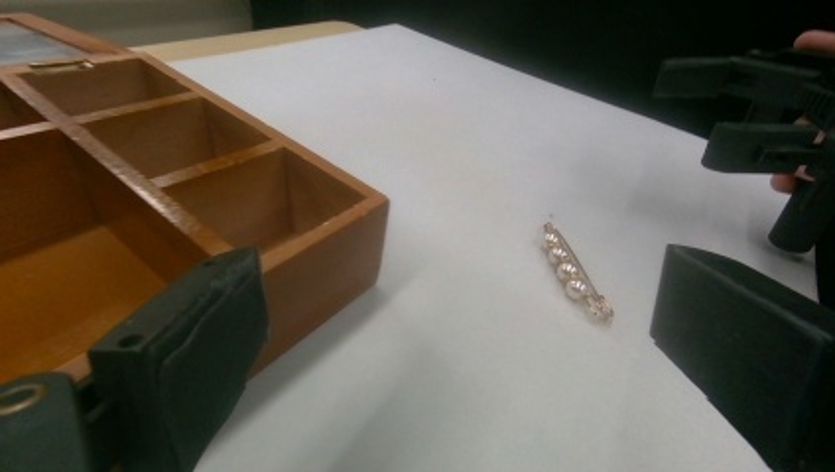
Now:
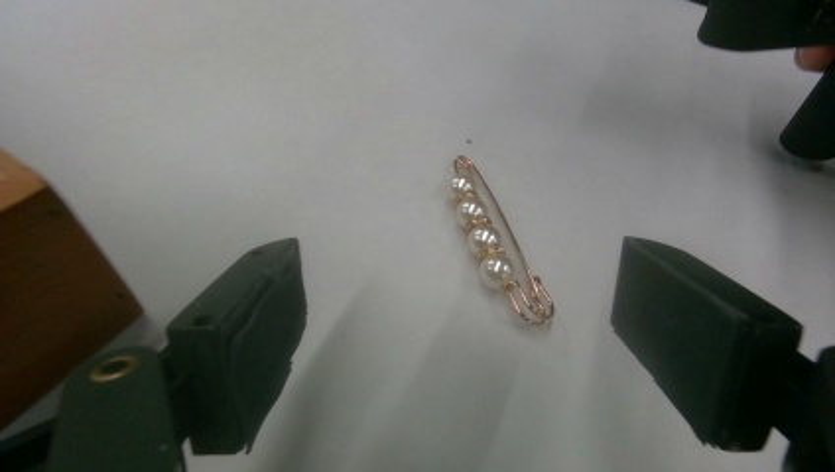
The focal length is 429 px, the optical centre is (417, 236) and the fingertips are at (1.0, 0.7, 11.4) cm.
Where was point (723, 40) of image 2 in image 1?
[716, 164]
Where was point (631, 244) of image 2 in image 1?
[675, 252]
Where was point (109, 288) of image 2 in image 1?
[373, 262]
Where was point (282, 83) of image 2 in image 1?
[426, 168]
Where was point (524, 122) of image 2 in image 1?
[588, 207]
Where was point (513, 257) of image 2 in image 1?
[587, 282]
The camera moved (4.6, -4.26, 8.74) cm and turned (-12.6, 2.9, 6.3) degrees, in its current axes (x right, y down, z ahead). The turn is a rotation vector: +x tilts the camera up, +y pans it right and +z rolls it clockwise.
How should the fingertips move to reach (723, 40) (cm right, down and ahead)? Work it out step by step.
In image 1: (716, 164)
Lens distortion: small
With the camera's turn undone = (716, 164) rotated by (12.6, -2.9, -6.3) degrees = (689, 33)
Disparity in x = 689 - 723 = -34 px
Pixels from centre = 689 - 417 = 272 px
Depth = (focal length × move right - pixels from centre × move ahead) / disparity = (429 × 4.6 - 272 × 8.74) / (-34) = (1973.4 - 2377.28) / (-34) = -403.88 / (-34) = 11.9 cm
Right of the camera = (x - centre x) × depth / focal length = (723 - 417) × 11.9 / 429 = 8.5 cm
Down from the camera = (y - centre y) × depth / focal length = (40 - 236) × 11.9 / 429 = -5.4 cm
From the fingertips = (right, down, depth) - fingertips = (8.5, -5.4, 11.9) - (1.0, 0.7, 11.4) = (7.5, -6.1, 0.5) cm
Is that point where the fingertips would close? no
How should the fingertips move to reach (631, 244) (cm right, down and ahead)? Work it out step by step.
In image 1: (675, 252)
Lens distortion: small
With the camera's turn undone = (675, 252) rotated by (12.6, -2.9, -6.3) degrees = (647, 130)
Disparity in y = 130 - 244 = -114 px
Pixels from centre = 130 - 236 = -106 px
Depth = (focal length × move down - pixels from centre × move ahead) / disparity = (429 × (-4.26) - (-106) × 8.74) / (-114) = (-1827.54 - (-926.44)) / (-114) = -901.1 / (-114) = 7.9 cm
Right of the camera = (x - centre x) × depth / focal length = (631 - 417) × 7.9 / 429 = 3.9 cm
Down from the camera = (y - centre y) × depth / focal length = (244 - 236) × 7.9 / 429 = 0.1 cm
From the fingertips = (right, down, depth) - fingertips = (3.9, 0.1, 7.9) - (1.0, 0.7, 11.4) = (2.9, -0.6, -3.5) cm
Is that point where the fingertips would close? maybe
